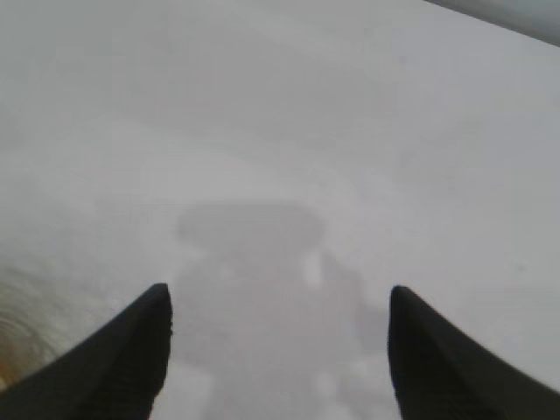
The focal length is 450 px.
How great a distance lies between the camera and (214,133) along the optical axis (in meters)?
0.276

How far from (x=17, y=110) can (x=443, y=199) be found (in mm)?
262

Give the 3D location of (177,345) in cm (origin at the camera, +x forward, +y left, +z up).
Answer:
(25.5, 6.0, -8.2)

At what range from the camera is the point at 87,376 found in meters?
0.077

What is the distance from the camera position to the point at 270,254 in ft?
0.874

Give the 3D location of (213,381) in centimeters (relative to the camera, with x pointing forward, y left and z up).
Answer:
(25.3, 3.9, -10.1)

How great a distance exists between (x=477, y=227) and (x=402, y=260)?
0.170ft

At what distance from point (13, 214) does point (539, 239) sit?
1.028 feet

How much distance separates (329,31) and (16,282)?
9.50 inches

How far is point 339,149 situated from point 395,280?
87 millimetres

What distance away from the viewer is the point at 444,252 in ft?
0.900

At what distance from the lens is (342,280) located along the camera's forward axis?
0.267 m

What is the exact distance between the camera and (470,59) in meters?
0.298

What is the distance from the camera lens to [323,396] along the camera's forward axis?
0.839 ft

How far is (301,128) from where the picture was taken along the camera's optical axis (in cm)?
28.0

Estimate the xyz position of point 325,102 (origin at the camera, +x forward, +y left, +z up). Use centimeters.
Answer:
(28.4, -2.7, 6.2)

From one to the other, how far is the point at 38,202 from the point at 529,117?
0.307 metres

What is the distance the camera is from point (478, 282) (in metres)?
0.273
